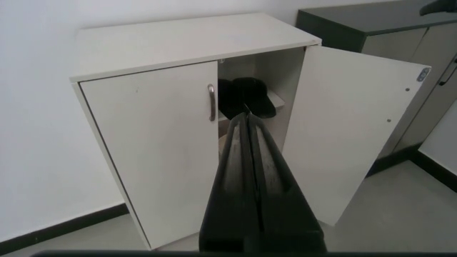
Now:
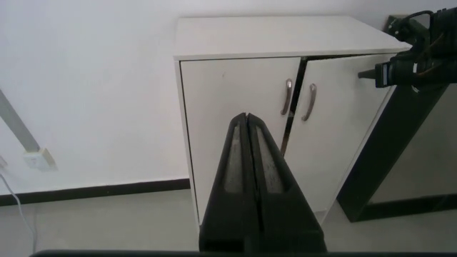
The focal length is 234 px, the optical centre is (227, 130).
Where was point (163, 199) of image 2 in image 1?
[107, 230]
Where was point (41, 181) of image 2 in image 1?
out of view
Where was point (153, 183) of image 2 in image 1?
[92, 215]
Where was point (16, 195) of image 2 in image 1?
out of view
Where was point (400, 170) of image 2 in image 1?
hidden
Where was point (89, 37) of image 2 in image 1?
out of view
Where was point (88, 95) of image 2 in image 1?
out of view
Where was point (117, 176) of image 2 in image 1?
[44, 219]
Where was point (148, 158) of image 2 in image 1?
[78, 190]
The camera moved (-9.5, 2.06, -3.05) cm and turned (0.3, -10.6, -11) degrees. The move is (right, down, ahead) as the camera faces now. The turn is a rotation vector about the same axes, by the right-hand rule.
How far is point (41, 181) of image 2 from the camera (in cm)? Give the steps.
Match in image 1: out of view, so can't triangulate
Estimated depth: about 99.7 cm
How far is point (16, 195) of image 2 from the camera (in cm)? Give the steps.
Match in image 1: out of view, so can't triangulate
Estimated depth: about 101.2 cm
